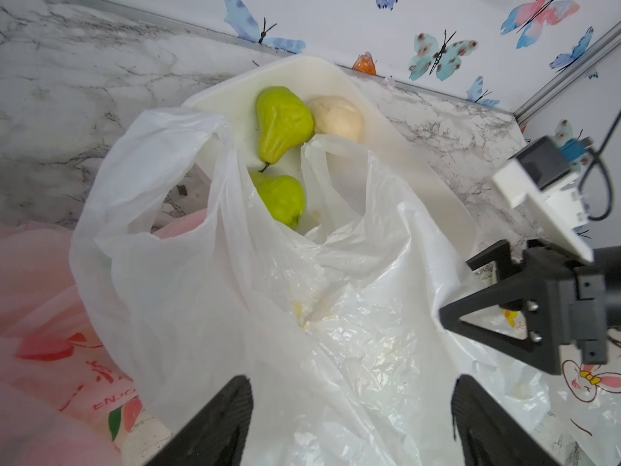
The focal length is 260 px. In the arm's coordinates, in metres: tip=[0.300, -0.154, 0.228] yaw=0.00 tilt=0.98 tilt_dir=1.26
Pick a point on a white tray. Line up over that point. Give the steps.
White tray: at (315, 78)
Spot straight below the gripper: (262, 375)
Gap right in the picture ≈ 0.015 m
Gap up in the picture ≈ 0.357 m
Picture right, in the arm's axes = (cos(yaw), sin(yaw)) = (cos(0.00), sin(0.00)) = (1.000, 0.000)
Picture up, in the arm's axes = (-sin(yaw), cos(yaw)) = (0.000, 1.000)
Move = gap right × picture right + gap up × picture up = 0.015 × (1.000, 0.000) + 0.357 × (0.000, 1.000) = (0.015, 0.357) m
Target = tip + move = (0.300, -0.154) + (0.015, 0.357) = (0.315, 0.203) m
Length of the move = √(0.015² + 0.357²) = 0.357 m
Lined up already (within 0.02 m)? 0.357 ≥ 0.02, so no
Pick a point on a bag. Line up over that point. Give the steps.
Bag: at (599, 397)
Spot straight below the gripper: (262, 375)
Gap right in the picture ≈ 0.408 m
Gap up in the picture ≈ -0.025 m
Picture right, in the arm's axes = (cos(yaw), sin(yaw)) = (cos(0.00), sin(0.00)) = (1.000, 0.000)
Picture up, in the arm's axes = (-sin(yaw), cos(yaw)) = (0.000, 1.000)
Move = gap right × picture right + gap up × picture up = 0.408 × (1.000, 0.000) + (-0.025) × (0.000, 1.000) = (0.408, -0.025) m
Target = tip + move = (0.300, -0.154) + (0.408, -0.025) = (0.708, -0.179) m
Length of the move = √(0.408² + (-0.025)²) = 0.409 m
Lined up already (within 0.02 m)? 0.409 ≥ 0.02, so no
